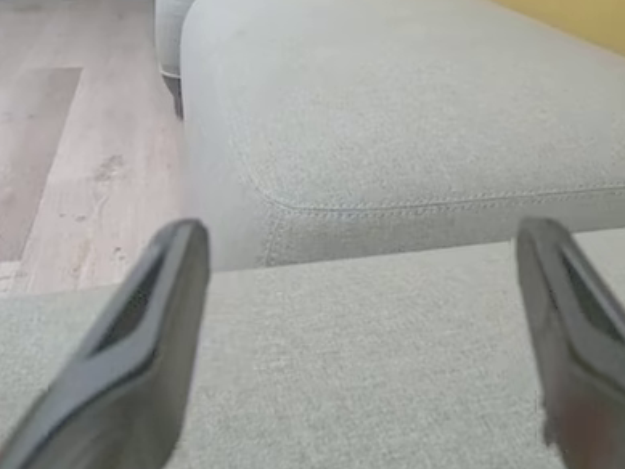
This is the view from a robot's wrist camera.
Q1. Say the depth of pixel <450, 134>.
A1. Around 672mm.

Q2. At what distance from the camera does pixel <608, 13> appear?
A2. Maybe 1113mm.

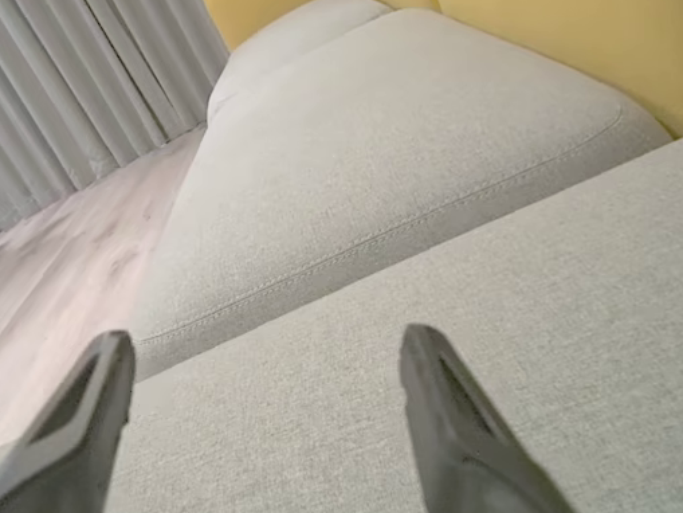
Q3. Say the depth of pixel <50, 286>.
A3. Around 2236mm.

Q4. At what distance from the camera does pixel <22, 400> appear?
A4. Maybe 1513mm.

